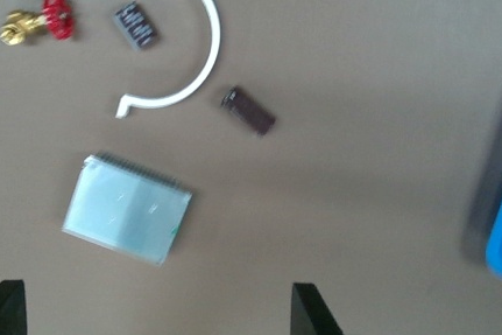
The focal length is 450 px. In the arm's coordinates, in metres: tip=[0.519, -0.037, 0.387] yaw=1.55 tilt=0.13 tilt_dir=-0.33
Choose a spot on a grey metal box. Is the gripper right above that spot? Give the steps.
Grey metal box: at (127, 227)
Spot straight below the gripper: (190, 120)
Offset right in the image ≈ -0.077 m
Offset up in the image ≈ -0.125 m
Image right, in the arm's axes = (cos(yaw), sin(yaw)) = (cos(1.55), sin(1.55)) = (0.021, 1.000)
Image up, in the arm's axes = (-sin(yaw), cos(yaw)) = (-1.000, 0.021)
Move = offset right × image right + offset up × image up = -0.077 × (0.021, 1.000) + (-0.125) × (-1.000, 0.021) = (0.123, -0.080) m
New position = tip + move = (0.519, -0.037) + (0.123, -0.080) = (0.642, -0.117) m
Length of the move = √(0.123² + (-0.080)²) = 0.147 m
Lined up (within 0.02 m)? 0.147 ≥ 0.02, so no
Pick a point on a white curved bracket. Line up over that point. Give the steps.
White curved bracket: at (216, 36)
Spot straight below the gripper: (190, 120)
Offset right in the image ≈ 0.031 m
Offset up in the image ≈ 0.098 m
Image right, in the arm's axes = (cos(yaw), sin(yaw)) = (cos(1.55), sin(1.55)) = (0.021, 1.000)
Image up, in the arm's axes = (-sin(yaw), cos(yaw)) = (-1.000, 0.021)
Move = offset right × image right + offset up × image up = 0.031 × (0.021, 1.000) + 0.098 × (-1.000, 0.021) = (-0.097, 0.033) m
New position = tip + move = (0.519, -0.037) + (-0.097, 0.033) = (0.422, -0.004) m
Length of the move = √((-0.097)² + 0.033²) = 0.102 m
Lined up before the move (within 0.02 m)? 0.102 ≥ 0.02, so no
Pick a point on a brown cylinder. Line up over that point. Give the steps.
Brown cylinder: at (249, 111)
Spot straight below the gripper: (190, 120)
Offset right in the image ≈ 0.070 m
Offset up in the image ≈ 0.012 m
Image right, in the arm's axes = (cos(yaw), sin(yaw)) = (cos(1.55), sin(1.55)) = (0.021, 1.000)
Image up, in the arm's axes = (-sin(yaw), cos(yaw)) = (-1.000, 0.021)
Move = offset right × image right + offset up × image up = 0.070 × (0.021, 1.000) + 0.012 × (-1.000, 0.021) = (-0.011, 0.070) m
New position = tip + move = (0.519, -0.037) + (-0.011, 0.070) = (0.508, 0.033) m
Length of the move = √((-0.011)² + 0.070²) = 0.071 m
Lined up before the move (within 0.02 m)? 0.071 ≥ 0.02, so no
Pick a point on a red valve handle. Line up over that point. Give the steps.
Red valve handle: at (39, 22)
Spot straight below the gripper: (190, 120)
Offset right in the image ≈ -0.167 m
Offset up in the image ≈ 0.117 m
Image right, in the arm's axes = (cos(yaw), sin(yaw)) = (cos(1.55), sin(1.55)) = (0.021, 1.000)
Image up, in the arm's axes = (-sin(yaw), cos(yaw)) = (-1.000, 0.021)
Move = offset right × image right + offset up × image up = -0.167 × (0.021, 1.000) + 0.117 × (-1.000, 0.021) = (-0.121, -0.165) m
New position = tip + move = (0.519, -0.037) + (-0.121, -0.165) = (0.398, -0.202) m
Length of the move = √((-0.121)² + (-0.165)²) = 0.205 m
Lined up before the move (within 0.02 m)? 0.205 ≥ 0.02, so no
